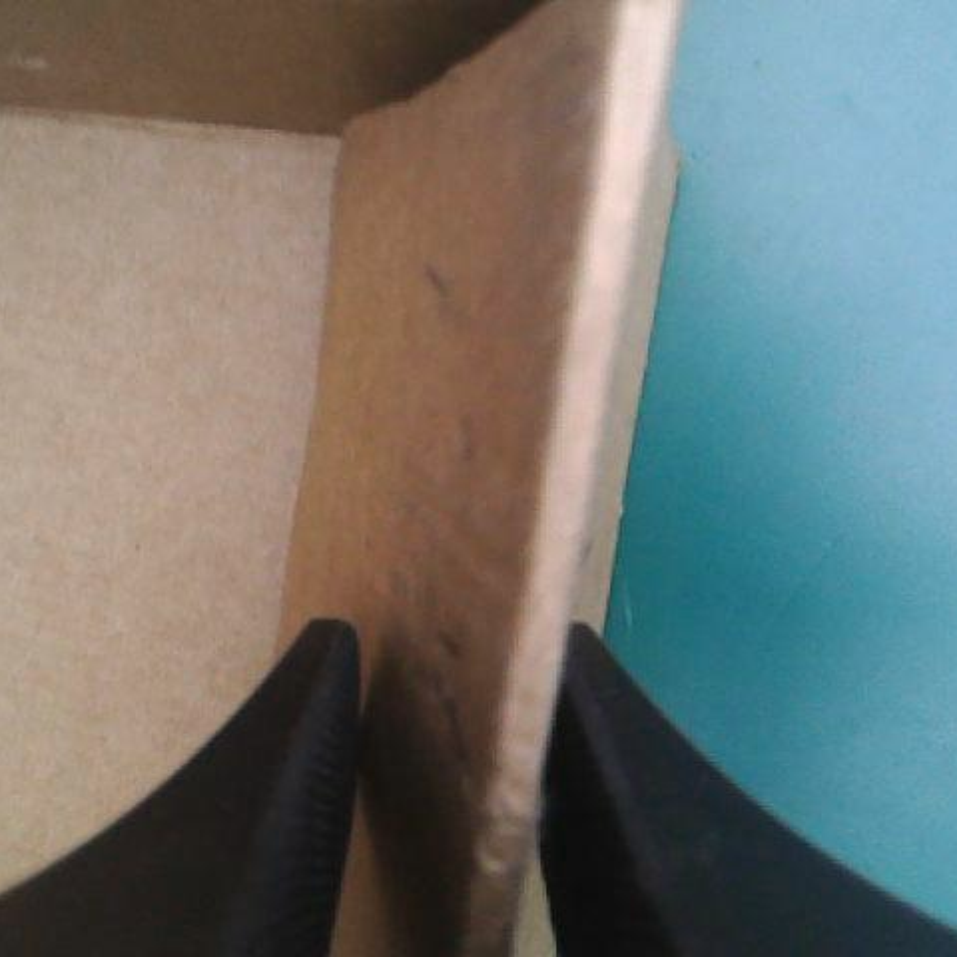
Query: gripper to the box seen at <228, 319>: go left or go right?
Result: left
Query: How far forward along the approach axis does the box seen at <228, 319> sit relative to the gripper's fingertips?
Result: 8.5 cm
